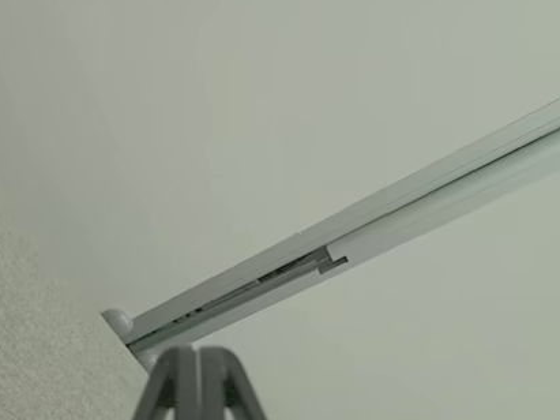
Question: Estimate depth: the spot at pixel (90,92). Give it in cm. Roughly is fine. Digits only.
Answer: 68

Question: The spot at pixel (236,280) — depth? Give it in cm. Roughly is fine. Digits only.
Answer: 76

Question: How far is the spot at pixel (410,127) from me, looking through this camera? Give it in cm. Roughly is fine. Digits only.
Answer: 72

Question: What's the depth to the spot at pixel (330,407)? Give it in cm. Roughly is fine. Digits only.
Answer: 83

Question: Estimate the real-world distance between the spot at pixel (330,407) and the spot at pixel (378,278). Give it in cm. Roughly is fine. Digits only.
Answer: 18

Question: How much distance separates the camera from the spot at pixel (104,221)? Give it in cm. Roughly is fine. Digits only.
Answer: 72

Question: Distance of the spot at pixel (498,128) from the lens? Give it in cm. Roughly is fine. Digits only.
Answer: 72

Question: Depth to the spot at pixel (378,278), please. Give it in cm. Roughly is fine. Digits only.
Answer: 77

